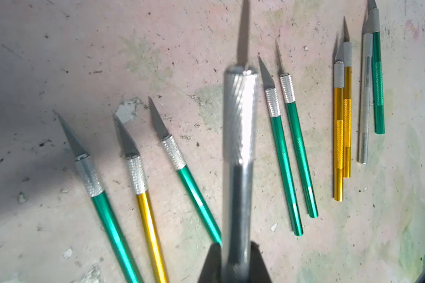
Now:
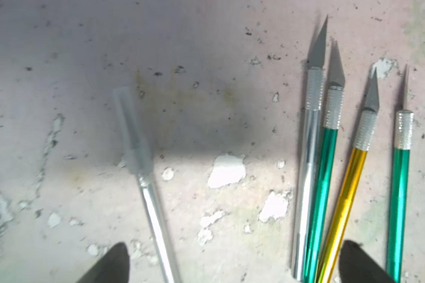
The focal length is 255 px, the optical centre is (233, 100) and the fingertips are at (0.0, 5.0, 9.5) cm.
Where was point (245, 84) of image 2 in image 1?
out of view
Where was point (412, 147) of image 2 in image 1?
[190, 160]
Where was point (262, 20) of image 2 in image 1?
out of view
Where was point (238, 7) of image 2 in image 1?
out of view
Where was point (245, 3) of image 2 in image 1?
out of view
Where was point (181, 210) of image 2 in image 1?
out of view
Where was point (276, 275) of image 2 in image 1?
out of view
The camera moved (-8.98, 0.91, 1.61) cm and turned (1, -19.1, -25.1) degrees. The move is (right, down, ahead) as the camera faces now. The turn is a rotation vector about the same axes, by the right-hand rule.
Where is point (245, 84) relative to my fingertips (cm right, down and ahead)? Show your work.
In image 1: out of view, so can't triangulate
Estimated depth ~ 13.2 cm
Right of the camera = (x - centre x) * depth / focal length = (245 - 233) * 13.2 / 255 = 0.6 cm
Down from the camera = (y - centre y) * depth / focal length = (84 - 100) * 13.2 / 255 = -0.8 cm
From the fingertips = (right, down, depth) - fingertips = (0.6, -0.8, 13.2) - (0.0, 5.0, 9.5) = (0.6, -5.8, 3.7) cm
Is that point where the fingertips would close? no
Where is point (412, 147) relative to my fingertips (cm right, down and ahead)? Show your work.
In image 1: (190, 160)
Lens distortion: small
With the camera's turn undone = (190, 160) rotated by (-1, 19.1, 25.1) degrees = (251, 158)
Disparity in x = 251 - 412 = -161 px
Pixels from centre = 251 - 233 = 18 px
Depth = (focal length * move right - pixels from centre * move ahead) / disparity = (255 * (-8.98) - 18 * 1.61) / (-161) = (-2289.9 - 28.98) / (-161) = -2318.88 / (-161) = 14.4 cm
Right of the camera ~ 10.1 cm
Down from the camera ~ 2.5 cm
From the fingertips = (right, down, depth) - fingertips = (10.1, 2.5, 14.4) - (0.0, 5.0, 9.5) = (10.1, -2.5, 4.9) cm
Is that point where the fingertips would close? no
